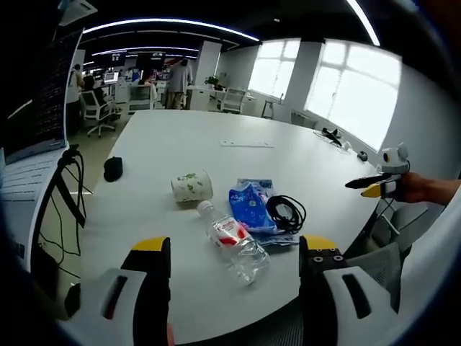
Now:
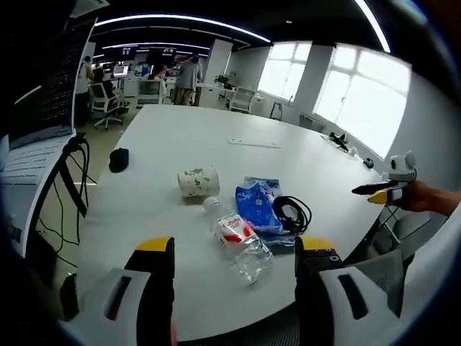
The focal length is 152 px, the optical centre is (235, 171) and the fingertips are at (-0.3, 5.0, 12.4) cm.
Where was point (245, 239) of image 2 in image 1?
[240, 241]
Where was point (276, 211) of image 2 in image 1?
[270, 211]
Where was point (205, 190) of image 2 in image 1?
[199, 194]
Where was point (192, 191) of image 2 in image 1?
[186, 196]
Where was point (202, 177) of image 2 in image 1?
[195, 182]
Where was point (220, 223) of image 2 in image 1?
[214, 227]
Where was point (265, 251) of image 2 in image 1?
[260, 251]
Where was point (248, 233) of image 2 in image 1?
[242, 235]
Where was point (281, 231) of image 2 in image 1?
[275, 231]
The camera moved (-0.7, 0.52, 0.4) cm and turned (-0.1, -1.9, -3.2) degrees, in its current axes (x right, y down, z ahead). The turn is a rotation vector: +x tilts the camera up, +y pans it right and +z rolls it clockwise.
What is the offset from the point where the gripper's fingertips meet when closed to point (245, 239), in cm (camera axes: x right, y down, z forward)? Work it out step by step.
Match in image 1: (240, 241)
Lens distortion: small
With the camera's turn undone = (240, 241) rotated by (0.1, 1.9, 3.2) degrees = (241, 241)
Shift in x = 241 − 245 = -4 px, too small to triangulate
Depth by eye ≈ 22.0 cm
Right of the camera ≈ 1.6 cm
Down from the camera ≈ 10.6 cm
From the fingertips = (right, down, depth) − fingertips = (1.6, 10.6, 22.0) − (-0.3, 5.0, 12.4) = (1.9, 5.6, 9.6) cm
Would closing now pinch that exact spot? no
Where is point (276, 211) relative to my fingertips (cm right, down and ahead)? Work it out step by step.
Match in image 1: (270, 211)
Lens distortion: small
With the camera's turn undone = (270, 211) rotated by (0.1, 1.9, 3.2) degrees = (273, 213)
Shift in x = 273 − 276 = -3 px, too small to triangulate
Depth by eye ≈ 32.4 cm
Right of the camera ≈ 9.2 cm
Down from the camera ≈ 8.9 cm
From the fingertips = (right, down, depth) − fingertips = (9.2, 8.9, 32.4) − (-0.3, 5.0, 12.4) = (9.5, 3.9, 20.0) cm
Would closing now pinch that exact spot? no
